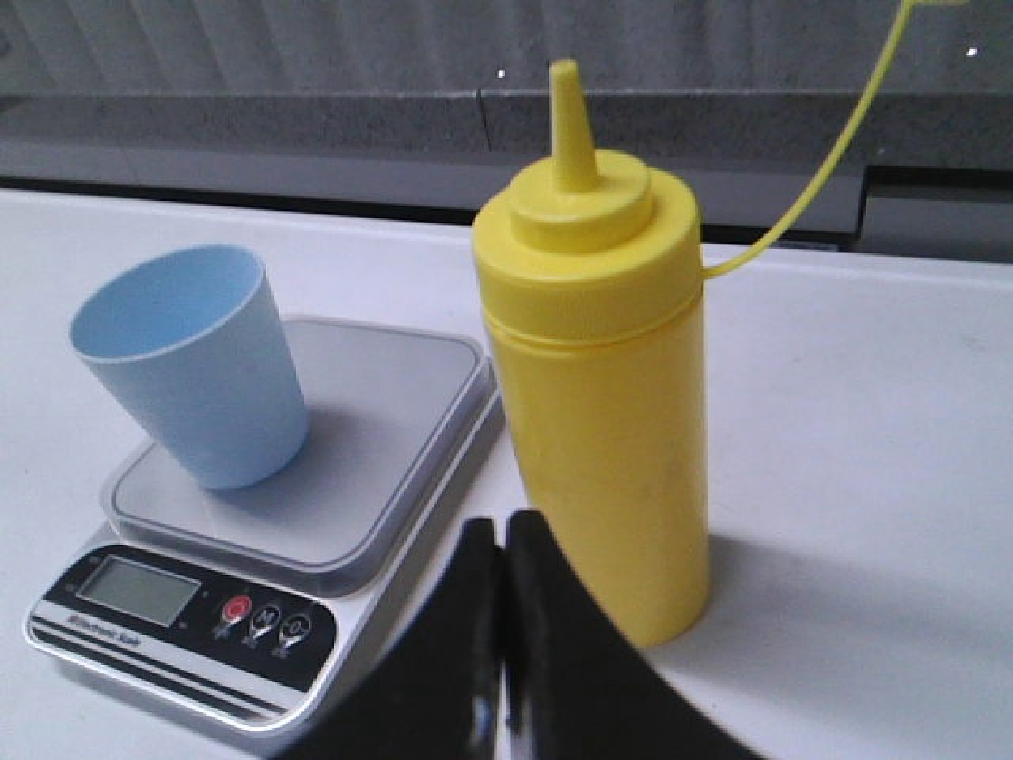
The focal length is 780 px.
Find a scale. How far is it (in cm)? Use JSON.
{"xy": [230, 610], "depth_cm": 30.9}
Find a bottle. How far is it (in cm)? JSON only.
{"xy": [589, 265], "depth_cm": 19.0}
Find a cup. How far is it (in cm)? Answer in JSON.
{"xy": [198, 355], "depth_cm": 27.8}
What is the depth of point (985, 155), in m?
0.39
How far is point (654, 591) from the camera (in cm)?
26.4
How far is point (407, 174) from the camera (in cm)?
56.6
